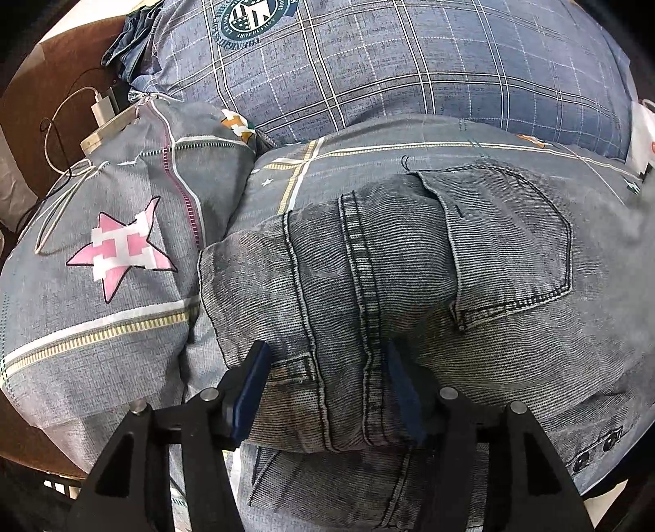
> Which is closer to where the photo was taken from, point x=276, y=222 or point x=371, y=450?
Point x=371, y=450.
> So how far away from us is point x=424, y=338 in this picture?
About 10.7 cm from the camera.
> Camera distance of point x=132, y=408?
Close to 5.9 cm.
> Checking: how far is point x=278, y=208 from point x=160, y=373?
Approximately 19.3 cm.
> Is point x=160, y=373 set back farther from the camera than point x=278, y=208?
nope
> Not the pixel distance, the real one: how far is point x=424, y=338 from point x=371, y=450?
I'd say 6.0 cm.
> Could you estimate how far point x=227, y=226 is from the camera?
Roughly 25.2 cm.
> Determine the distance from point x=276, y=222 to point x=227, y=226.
The distance is about 14.8 cm.
